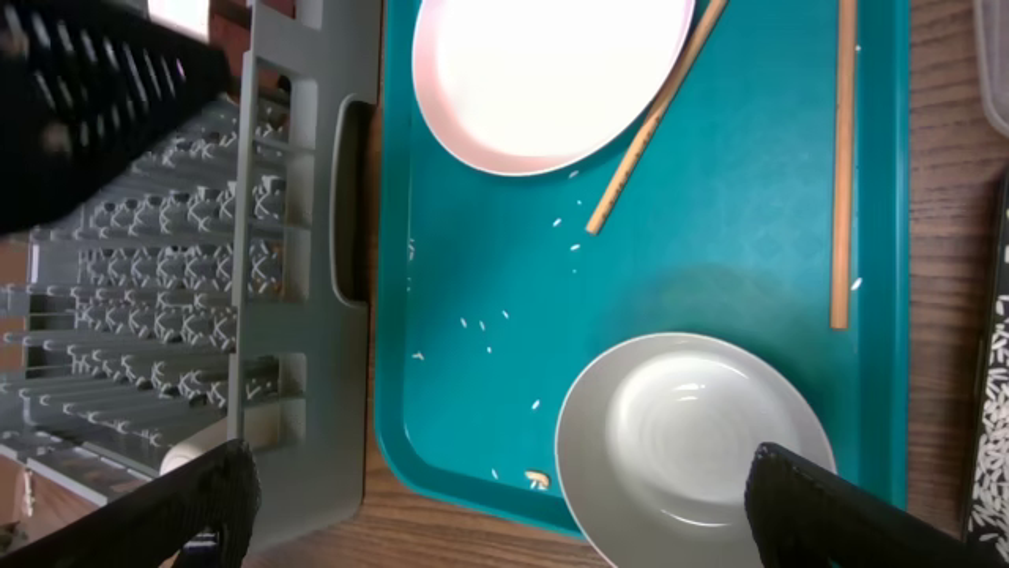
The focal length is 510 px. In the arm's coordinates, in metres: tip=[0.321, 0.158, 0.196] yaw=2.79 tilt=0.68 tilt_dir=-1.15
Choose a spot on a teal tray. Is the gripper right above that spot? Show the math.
Teal tray: at (705, 261)
Going straight down, the gripper lands at: (688, 364)
Error right in the image ≈ 0.008 m
Error up in the image ≈ 0.054 m
Image right, in the arm's axes = (cos(yaw), sin(yaw)) = (cos(2.79), sin(2.79)) = (-0.939, 0.344)
Image up, in the arm's axes = (-sin(yaw), cos(yaw)) = (-0.344, -0.939)
Move = error right × image right + error up × image up = 0.008 × (-0.939, 0.344) + 0.054 × (-0.344, -0.939) = (-0.026, -0.048) m
Goal = tip + move = (0.321, 0.158) + (-0.026, -0.048) = (0.295, 0.110) m
Length of the move = √((-0.026)² + (-0.048)²) = 0.055 m
Lined up (within 0.02 m)? 0.055 ≥ 0.02, so no
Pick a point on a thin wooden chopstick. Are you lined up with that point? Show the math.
Thin wooden chopstick: at (667, 93)
Going straight down, the gripper lands at: (688, 364)
Error right in the image ≈ -0.009 m
Error up in the image ≈ 0.145 m
Image right, in the arm's axes = (cos(yaw), sin(yaw)) = (cos(2.79), sin(2.79)) = (-0.939, 0.344)
Image up, in the arm's axes = (-sin(yaw), cos(yaw)) = (-0.344, -0.939)
Move = error right × image right + error up × image up = -0.009 × (-0.939, 0.344) + 0.145 × (-0.344, -0.939) = (-0.041, -0.139) m
Goal = tip + move = (0.321, 0.158) + (-0.041, -0.139) = (0.280, 0.019) m
Length of the move = √((-0.041)² + (-0.139)²) = 0.145 m
Lined up (within 0.02 m)? 0.145 ≥ 0.02, so no
